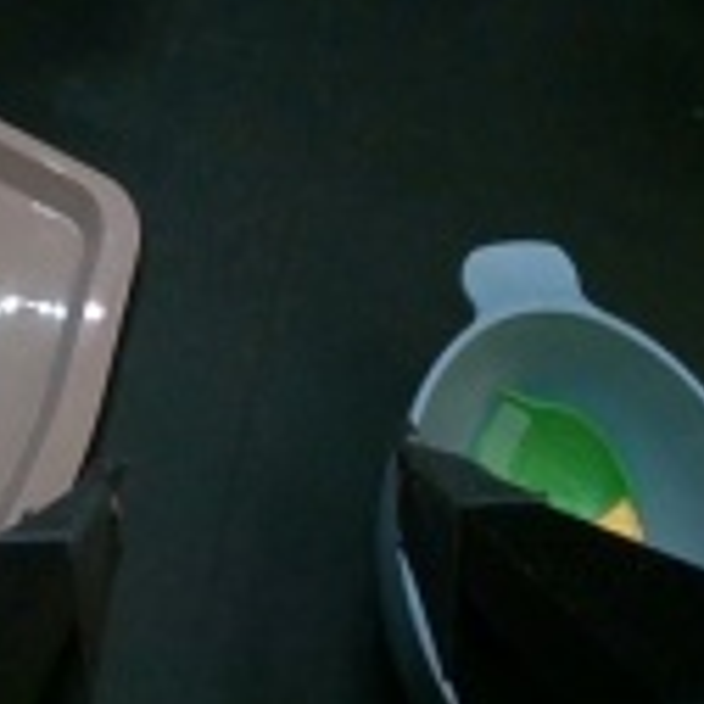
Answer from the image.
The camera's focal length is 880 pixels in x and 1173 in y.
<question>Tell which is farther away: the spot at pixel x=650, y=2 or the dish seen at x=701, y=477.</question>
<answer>spot at pixel x=650, y=2</answer>
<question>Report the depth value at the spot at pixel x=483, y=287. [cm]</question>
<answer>31.7</answer>
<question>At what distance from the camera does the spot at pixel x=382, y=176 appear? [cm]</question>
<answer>36.3</answer>
